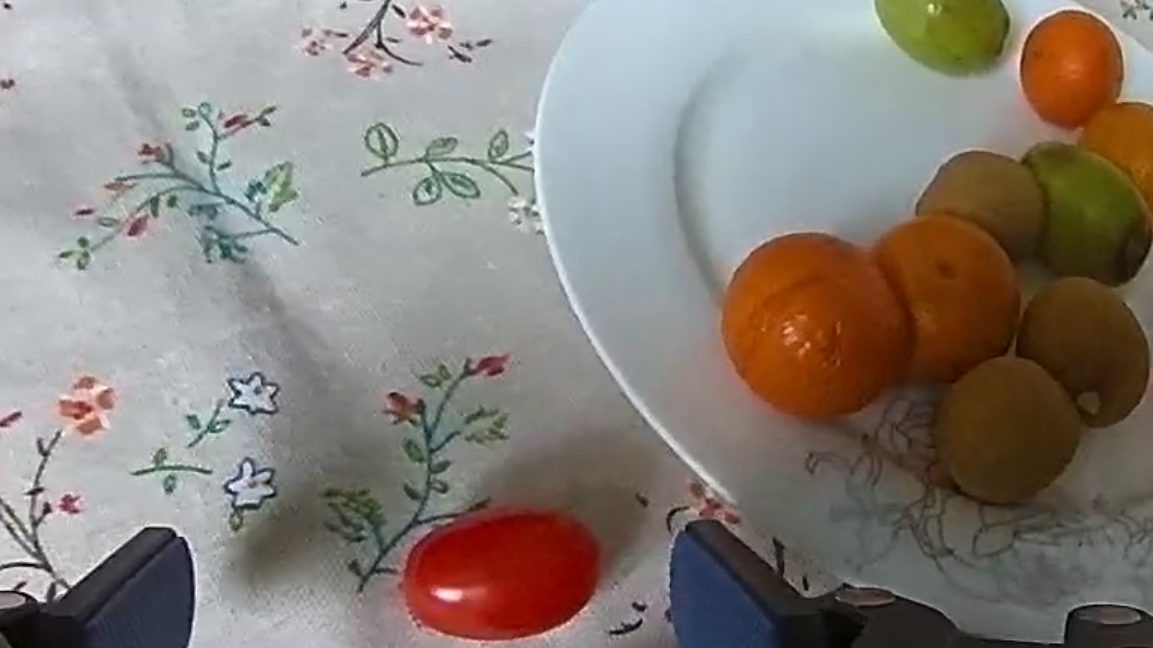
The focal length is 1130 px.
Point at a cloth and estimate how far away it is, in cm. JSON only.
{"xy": [100, 211], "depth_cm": 22.6}
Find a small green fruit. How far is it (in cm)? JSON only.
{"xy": [935, 8], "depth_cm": 25.7}
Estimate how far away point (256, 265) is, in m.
0.221
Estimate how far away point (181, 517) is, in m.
0.185
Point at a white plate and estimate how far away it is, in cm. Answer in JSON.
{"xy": [735, 96], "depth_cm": 25.6}
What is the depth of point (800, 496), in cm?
18.1
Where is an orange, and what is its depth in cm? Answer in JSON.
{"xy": [818, 333], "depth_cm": 18.1}
